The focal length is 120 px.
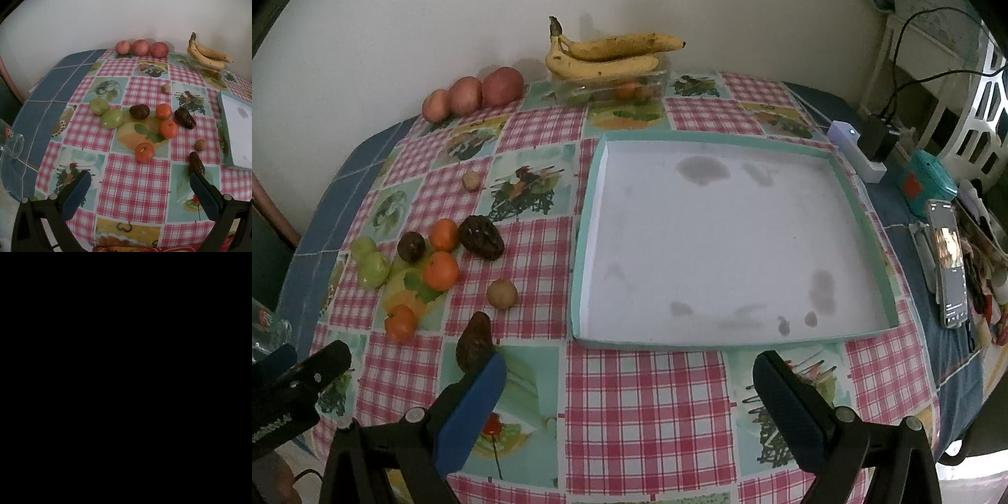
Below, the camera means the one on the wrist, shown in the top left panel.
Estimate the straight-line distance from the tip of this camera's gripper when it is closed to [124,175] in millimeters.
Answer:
97

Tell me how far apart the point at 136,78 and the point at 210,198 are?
360 millimetres

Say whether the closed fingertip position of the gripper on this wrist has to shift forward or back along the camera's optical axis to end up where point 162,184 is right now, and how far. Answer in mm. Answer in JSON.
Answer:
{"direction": "forward", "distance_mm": 65}

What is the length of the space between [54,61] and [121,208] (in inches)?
34.80

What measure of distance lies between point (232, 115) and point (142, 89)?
28.9 cm

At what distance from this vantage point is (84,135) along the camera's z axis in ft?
0.87

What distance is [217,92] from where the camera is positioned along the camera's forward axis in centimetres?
29.9

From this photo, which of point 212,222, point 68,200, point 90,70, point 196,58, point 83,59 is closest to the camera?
point 68,200

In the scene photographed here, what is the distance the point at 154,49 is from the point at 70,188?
0.51 meters

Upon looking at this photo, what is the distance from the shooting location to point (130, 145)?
0.793 feet

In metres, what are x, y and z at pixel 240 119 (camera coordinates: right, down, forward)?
(0.348, -0.031, 0.240)

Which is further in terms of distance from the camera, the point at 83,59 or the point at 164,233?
the point at 83,59

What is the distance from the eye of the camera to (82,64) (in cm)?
46.2

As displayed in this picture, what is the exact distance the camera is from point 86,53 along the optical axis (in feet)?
1.73

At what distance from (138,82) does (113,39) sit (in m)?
0.35

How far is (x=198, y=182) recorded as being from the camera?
7.7 centimetres

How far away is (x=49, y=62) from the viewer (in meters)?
0.63

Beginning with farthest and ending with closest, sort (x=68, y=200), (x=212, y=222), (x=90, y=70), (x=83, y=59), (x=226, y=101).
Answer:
1. (x=83, y=59)
2. (x=90, y=70)
3. (x=226, y=101)
4. (x=212, y=222)
5. (x=68, y=200)

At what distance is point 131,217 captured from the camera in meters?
0.16

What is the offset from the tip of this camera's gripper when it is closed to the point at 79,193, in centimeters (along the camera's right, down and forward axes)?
(-5.3, 0.6, -4.7)

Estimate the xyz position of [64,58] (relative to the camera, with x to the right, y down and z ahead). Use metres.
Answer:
(-0.375, -0.405, 0.558)

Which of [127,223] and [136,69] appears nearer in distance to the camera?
[127,223]

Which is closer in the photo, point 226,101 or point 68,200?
point 68,200

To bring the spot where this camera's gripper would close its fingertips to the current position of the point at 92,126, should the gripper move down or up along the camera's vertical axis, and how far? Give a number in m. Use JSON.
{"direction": "up", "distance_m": 0.046}

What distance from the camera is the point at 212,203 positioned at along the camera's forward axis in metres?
0.05

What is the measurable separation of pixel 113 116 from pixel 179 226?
25.6 cm

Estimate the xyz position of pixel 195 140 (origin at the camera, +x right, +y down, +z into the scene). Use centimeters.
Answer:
(15.4, 2.9, 23.2)
